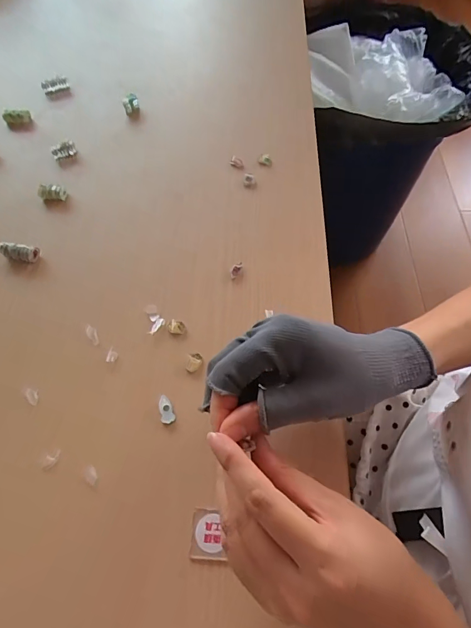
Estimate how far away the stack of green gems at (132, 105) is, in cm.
50.7
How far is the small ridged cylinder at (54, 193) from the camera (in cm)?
43.3
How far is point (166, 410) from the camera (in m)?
0.31
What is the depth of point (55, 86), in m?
0.53
